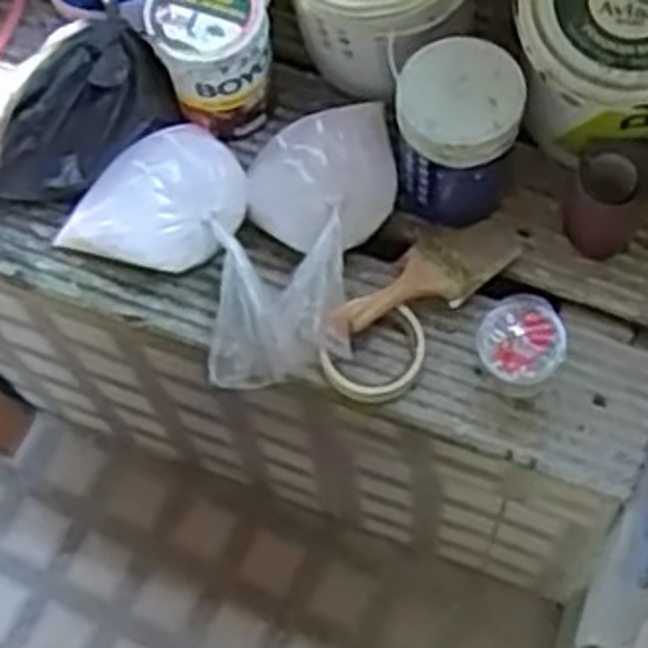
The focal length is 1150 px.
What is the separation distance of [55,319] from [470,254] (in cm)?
41.2

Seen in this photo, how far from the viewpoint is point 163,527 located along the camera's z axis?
1558 mm

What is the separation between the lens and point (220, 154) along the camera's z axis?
1.045 metres

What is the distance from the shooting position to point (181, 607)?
1.523 meters

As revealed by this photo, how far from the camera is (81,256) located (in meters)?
1.086

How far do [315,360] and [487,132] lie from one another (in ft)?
0.805

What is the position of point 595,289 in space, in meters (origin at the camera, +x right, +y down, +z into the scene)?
(0.257, -0.032, 1.073)

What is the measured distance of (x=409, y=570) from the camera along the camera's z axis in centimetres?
151.8

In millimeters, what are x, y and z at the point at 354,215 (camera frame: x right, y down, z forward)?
(28, -100, 1051)

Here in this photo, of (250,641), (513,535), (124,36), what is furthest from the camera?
(250,641)

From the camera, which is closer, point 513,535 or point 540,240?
point 540,240

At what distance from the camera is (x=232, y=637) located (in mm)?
1509

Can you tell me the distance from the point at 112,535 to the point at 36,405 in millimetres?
201

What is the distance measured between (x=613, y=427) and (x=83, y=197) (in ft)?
1.739

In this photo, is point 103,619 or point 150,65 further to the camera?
point 103,619

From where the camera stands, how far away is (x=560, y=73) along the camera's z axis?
36.99 inches

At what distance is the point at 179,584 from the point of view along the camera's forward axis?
1.531m

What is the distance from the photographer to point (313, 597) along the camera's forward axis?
151.9 centimetres

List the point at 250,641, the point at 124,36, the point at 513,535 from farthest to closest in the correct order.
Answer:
the point at 250,641, the point at 513,535, the point at 124,36

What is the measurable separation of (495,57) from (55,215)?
1.442ft

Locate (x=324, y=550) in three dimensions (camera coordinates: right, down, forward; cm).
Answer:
(0.2, 30.1, 153.9)

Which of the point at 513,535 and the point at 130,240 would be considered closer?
the point at 130,240

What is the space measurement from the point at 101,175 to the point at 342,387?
0.297 m
